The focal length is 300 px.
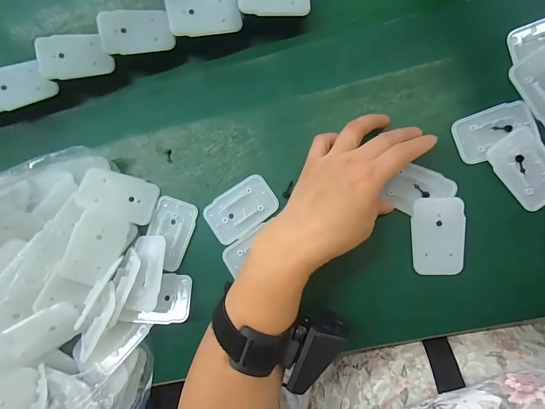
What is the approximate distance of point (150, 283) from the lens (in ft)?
0.901

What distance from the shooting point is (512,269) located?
27.1 cm

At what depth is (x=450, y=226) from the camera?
0.265 m

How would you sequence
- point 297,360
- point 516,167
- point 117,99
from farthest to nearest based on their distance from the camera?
point 117,99 → point 516,167 → point 297,360

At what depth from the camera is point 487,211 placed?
0.274 metres

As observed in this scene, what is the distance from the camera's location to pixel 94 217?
10.83 inches

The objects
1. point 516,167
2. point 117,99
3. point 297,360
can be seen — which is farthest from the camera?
point 117,99

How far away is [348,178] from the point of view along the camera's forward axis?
218 millimetres

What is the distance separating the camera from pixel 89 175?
11.11 inches

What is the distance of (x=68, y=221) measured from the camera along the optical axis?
0.270 metres

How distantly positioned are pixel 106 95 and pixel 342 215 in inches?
11.52

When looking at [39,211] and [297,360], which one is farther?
[39,211]

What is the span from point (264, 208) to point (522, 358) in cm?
27.7

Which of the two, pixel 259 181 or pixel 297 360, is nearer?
pixel 297 360

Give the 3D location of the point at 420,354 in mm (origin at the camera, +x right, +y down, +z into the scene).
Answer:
(147, 149, 295)

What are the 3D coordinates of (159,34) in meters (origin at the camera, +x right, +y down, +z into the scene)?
(-0.110, -0.166, 0.290)

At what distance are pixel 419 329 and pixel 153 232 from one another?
0.276m

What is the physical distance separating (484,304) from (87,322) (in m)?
0.367

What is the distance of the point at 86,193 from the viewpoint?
0.909ft

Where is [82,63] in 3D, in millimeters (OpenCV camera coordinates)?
(-186, -138, 291)

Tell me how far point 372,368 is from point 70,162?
0.366 m

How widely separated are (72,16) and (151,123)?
0.153m

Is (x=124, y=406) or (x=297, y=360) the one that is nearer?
(x=297, y=360)
